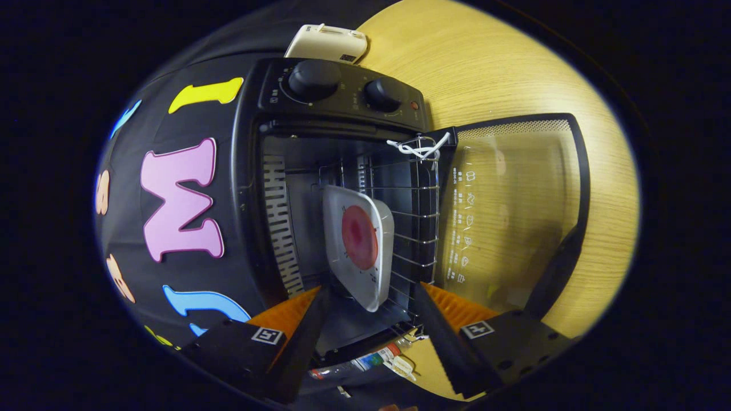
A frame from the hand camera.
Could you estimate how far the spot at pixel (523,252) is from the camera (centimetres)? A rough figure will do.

The spot at pixel (523,252) sits about 12 centimetres away.

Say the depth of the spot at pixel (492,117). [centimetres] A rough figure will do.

Roughly 13 centimetres.

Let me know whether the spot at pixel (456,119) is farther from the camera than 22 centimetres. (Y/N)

N

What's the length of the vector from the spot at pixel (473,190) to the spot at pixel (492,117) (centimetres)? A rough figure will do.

Around 9 centimetres, point to point.

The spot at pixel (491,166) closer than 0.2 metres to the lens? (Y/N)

Y

